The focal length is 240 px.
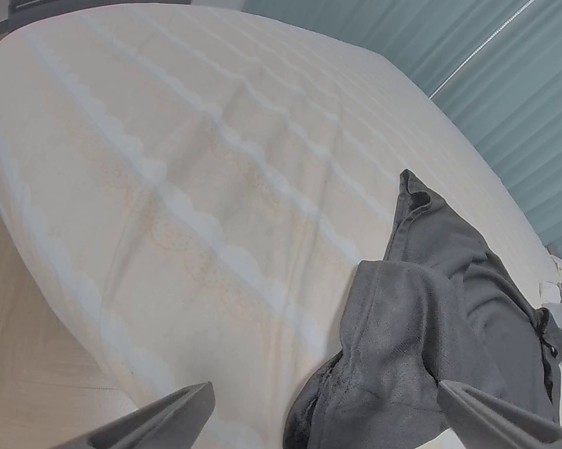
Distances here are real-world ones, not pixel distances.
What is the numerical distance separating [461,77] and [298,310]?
170.3cm

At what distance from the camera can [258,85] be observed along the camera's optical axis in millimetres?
278

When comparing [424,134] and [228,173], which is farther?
[424,134]

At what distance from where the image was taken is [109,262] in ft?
0.384

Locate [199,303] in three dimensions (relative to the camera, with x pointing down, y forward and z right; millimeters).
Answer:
(40, 123, -44)

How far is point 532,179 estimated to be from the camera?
1042 millimetres

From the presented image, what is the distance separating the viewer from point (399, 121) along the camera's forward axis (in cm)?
45.8

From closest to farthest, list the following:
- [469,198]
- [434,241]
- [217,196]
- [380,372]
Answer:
1. [380,372]
2. [217,196]
3. [434,241]
4. [469,198]

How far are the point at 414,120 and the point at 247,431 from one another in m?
0.667

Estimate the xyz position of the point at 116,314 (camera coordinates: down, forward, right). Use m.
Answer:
(0.041, 0.108, -0.084)

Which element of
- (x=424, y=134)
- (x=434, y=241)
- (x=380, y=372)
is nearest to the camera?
(x=380, y=372)

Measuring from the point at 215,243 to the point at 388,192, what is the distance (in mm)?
208

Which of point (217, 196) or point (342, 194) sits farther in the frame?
point (342, 194)

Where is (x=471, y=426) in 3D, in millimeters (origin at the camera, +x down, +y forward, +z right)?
(64, 46, 60)

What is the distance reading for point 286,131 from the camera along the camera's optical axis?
24.3cm

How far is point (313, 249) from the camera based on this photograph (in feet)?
0.565

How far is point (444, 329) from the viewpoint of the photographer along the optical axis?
0.449 feet

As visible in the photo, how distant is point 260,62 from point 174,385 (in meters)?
0.376

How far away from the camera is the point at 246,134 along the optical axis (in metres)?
0.212

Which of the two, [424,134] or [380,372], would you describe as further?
[424,134]

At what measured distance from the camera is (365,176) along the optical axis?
263mm

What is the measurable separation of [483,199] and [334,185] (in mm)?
538

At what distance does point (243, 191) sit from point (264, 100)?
141mm
